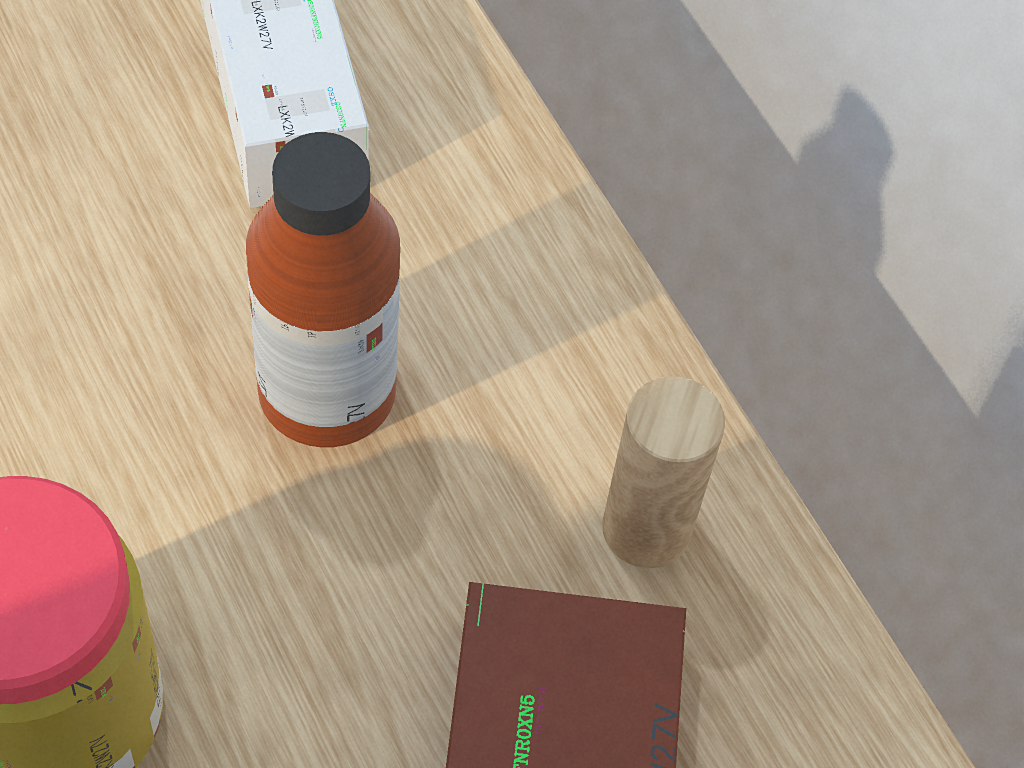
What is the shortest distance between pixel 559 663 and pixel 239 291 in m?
0.196

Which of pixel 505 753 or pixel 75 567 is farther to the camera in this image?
pixel 505 753

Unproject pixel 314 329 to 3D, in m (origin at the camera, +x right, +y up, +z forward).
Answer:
(-0.064, 0.018, 0.665)

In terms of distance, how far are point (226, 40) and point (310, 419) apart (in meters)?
0.156

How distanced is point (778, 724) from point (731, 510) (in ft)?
0.264

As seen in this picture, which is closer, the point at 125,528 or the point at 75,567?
the point at 75,567

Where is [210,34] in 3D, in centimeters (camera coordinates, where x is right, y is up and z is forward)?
(-11.8, 13.7, 81.2)

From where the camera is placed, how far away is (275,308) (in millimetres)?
663

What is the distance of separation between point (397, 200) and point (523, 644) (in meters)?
0.202

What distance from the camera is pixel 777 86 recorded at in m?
0.890

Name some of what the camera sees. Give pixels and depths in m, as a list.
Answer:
- bottle (324, 295): 0.652 m

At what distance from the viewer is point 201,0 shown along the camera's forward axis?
2.709 ft

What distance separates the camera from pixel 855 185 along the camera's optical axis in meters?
0.860

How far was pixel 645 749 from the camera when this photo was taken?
65.3cm

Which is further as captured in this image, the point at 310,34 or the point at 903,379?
the point at 903,379

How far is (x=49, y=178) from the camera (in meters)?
0.784

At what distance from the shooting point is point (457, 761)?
647mm

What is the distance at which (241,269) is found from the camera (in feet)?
2.523
